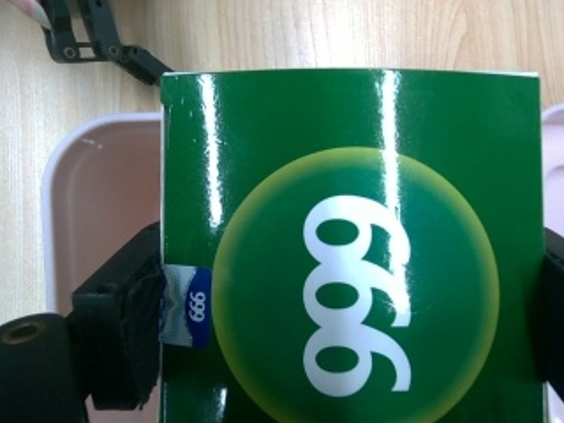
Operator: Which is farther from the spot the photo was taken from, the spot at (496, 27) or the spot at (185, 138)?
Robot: The spot at (496, 27).
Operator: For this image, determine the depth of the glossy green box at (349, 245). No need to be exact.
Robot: 7 cm.
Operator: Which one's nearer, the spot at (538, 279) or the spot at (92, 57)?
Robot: The spot at (538, 279).
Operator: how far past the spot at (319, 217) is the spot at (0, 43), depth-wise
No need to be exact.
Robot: 19 cm.
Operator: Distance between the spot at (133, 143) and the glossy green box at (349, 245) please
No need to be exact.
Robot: 11 cm.
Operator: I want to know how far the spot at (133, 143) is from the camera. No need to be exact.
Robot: 15 cm.
